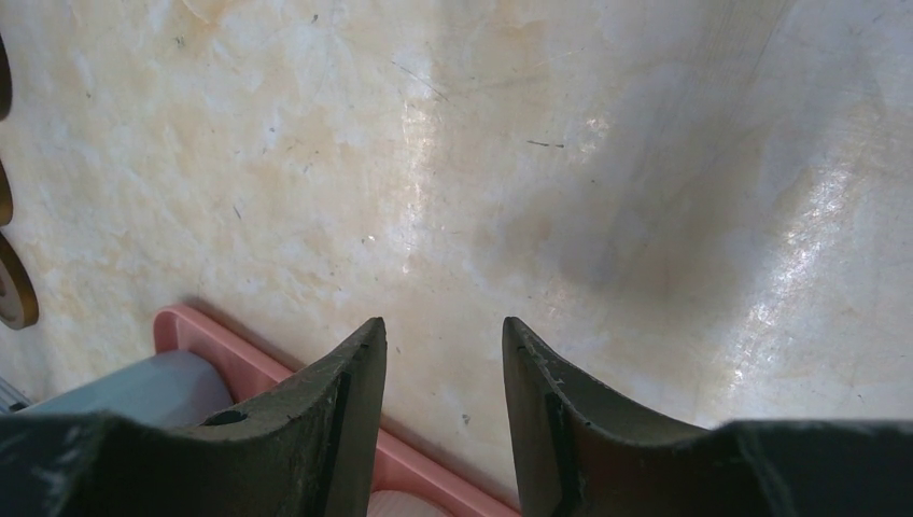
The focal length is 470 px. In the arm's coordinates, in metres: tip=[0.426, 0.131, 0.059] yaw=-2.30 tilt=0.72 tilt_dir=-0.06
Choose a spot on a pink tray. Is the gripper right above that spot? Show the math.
Pink tray: at (185, 331)
Going straight down, the gripper lands at: (495, 284)
Gap right in the image ≈ -0.217 m
Gap up in the image ≈ -0.076 m
Image right, in the arm's axes = (cos(yaw), sin(yaw)) = (cos(-2.30), sin(-2.30)) = (-0.666, -0.746)
Image up, in the arm's axes = (-sin(yaw), cos(yaw)) = (0.746, -0.666)
Move = gap right · image right + gap up · image up = -0.217 · (-0.666, -0.746) + (-0.076) · (0.746, -0.666) = (0.088, 0.212) m
Goal = tip + move = (0.426, 0.131) + (0.088, 0.212) = (0.514, 0.343) m
Distance to move = √(0.088² + 0.212²) = 0.230 m
Lined up (within 0.02 m)? 0.230 ≥ 0.02, so no
